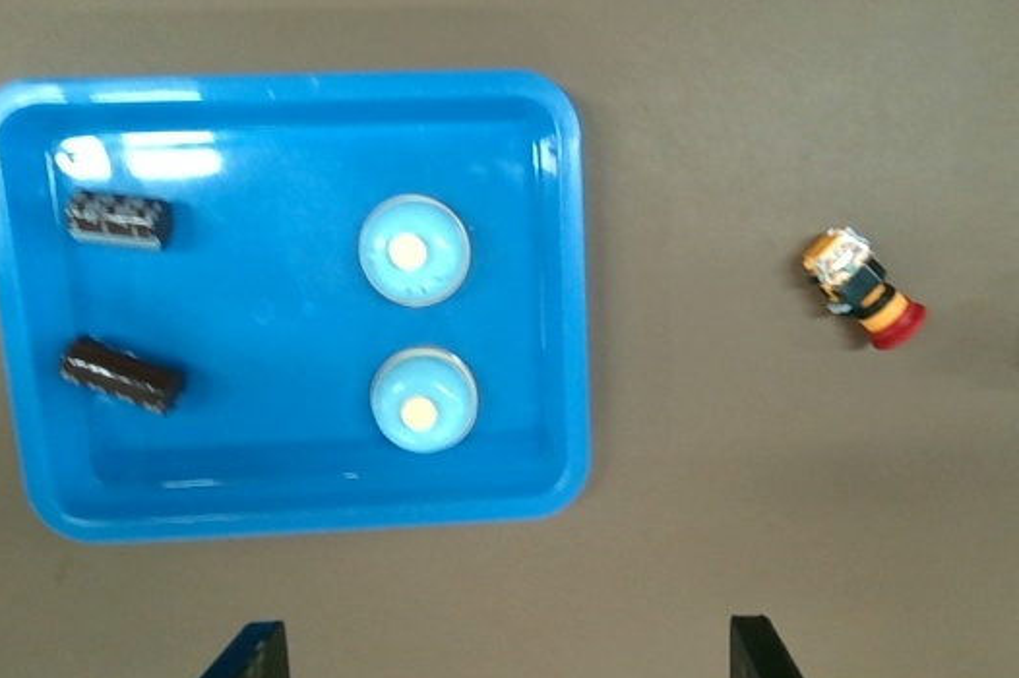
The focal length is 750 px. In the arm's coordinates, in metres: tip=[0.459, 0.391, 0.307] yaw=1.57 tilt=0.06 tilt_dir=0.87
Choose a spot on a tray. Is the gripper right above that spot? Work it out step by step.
Tray: at (272, 167)
Going straight down, the gripper lands at: (511, 377)
Offset right in the image ≈ -0.138 m
Offset up in the image ≈ 0.128 m
Image right, in the arm's axes = (cos(yaw), sin(yaw)) = (cos(1.57), sin(1.57)) = (0.001, 1.000)
Image up, in the arm's axes = (-sin(yaw), cos(yaw)) = (-1.000, 0.001)
Move = offset right · image right + offset up · image up = -0.138 · (0.001, 1.000) + 0.128 · (-1.000, 0.001) = (-0.128, -0.138) m
New position = tip + move = (0.459, 0.391) + (-0.128, -0.138) = (0.331, 0.253) m
Length of the move = √((-0.128)² + (-0.138)²) = 0.188 m
Lined up (within 0.02 m)? 0.188 ≥ 0.02, so no
